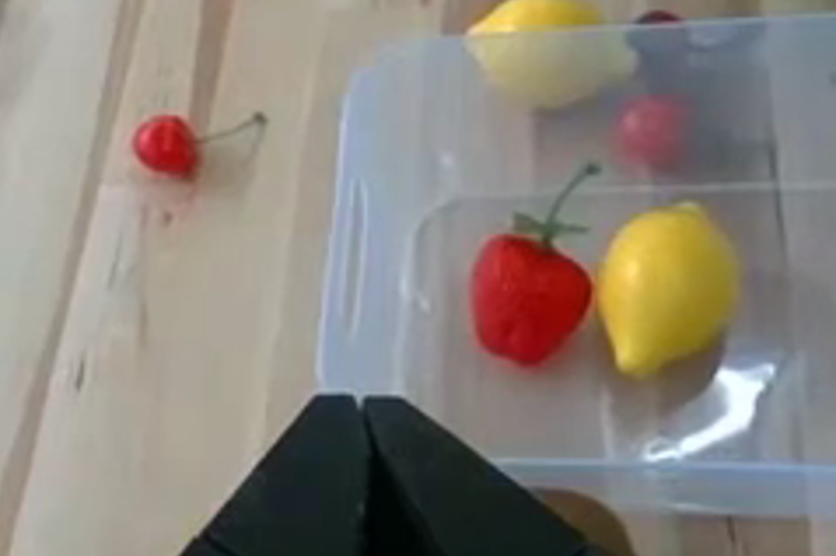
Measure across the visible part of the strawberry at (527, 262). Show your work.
Actual span: about 3.5 cm
Edge pixels: (475, 259), (579, 265)
Span in the image = sqrt((579 - 475)^2 + (265 - 259)^2) = 104 px
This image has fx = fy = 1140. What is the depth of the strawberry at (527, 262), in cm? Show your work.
Distance from the camera = focal length * actual span / span in the image = 1140 * 3.5 / 104 = 38.4 cm
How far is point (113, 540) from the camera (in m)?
0.393
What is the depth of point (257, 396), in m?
0.407
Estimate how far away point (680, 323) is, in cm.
35.6
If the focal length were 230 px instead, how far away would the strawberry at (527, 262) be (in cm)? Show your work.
Distance from the camera = focal length * actual span / span in the image = 230 * 3.5 / 104 = 7.7 cm
